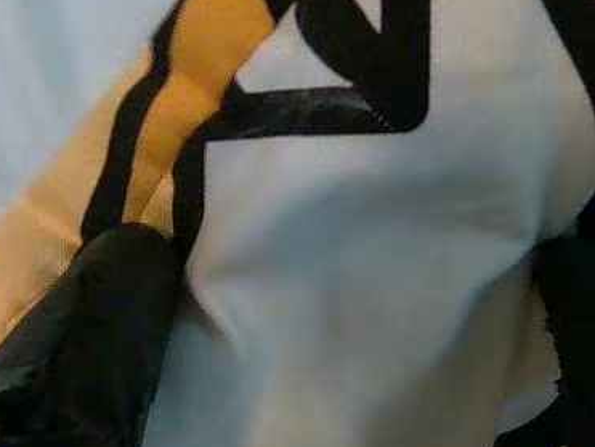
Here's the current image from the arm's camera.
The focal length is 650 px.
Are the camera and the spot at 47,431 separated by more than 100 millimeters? No
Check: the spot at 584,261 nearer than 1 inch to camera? No
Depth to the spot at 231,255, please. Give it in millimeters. Around 93 millimeters
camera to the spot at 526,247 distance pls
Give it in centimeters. Around 9 centimeters
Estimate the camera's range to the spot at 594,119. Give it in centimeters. Around 8 centimeters
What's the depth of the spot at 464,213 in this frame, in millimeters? Around 89 millimeters
